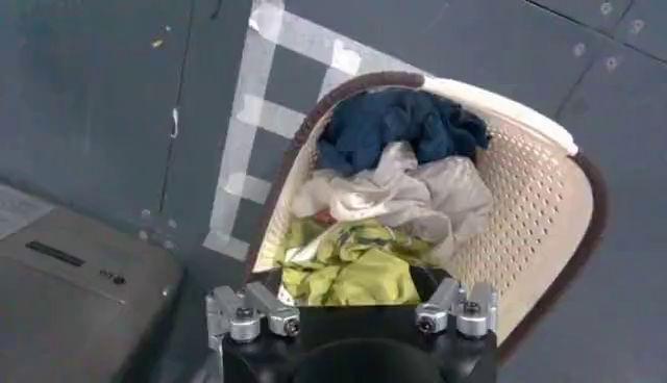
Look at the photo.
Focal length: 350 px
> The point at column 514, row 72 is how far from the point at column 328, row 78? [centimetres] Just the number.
27.5
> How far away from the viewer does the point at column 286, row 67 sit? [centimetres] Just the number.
53.0
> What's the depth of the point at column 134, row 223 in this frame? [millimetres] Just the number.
680
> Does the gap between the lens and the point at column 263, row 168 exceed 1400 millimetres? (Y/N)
N.
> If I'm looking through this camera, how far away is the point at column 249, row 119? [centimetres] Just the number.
57.0
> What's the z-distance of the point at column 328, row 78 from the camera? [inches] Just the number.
20.9
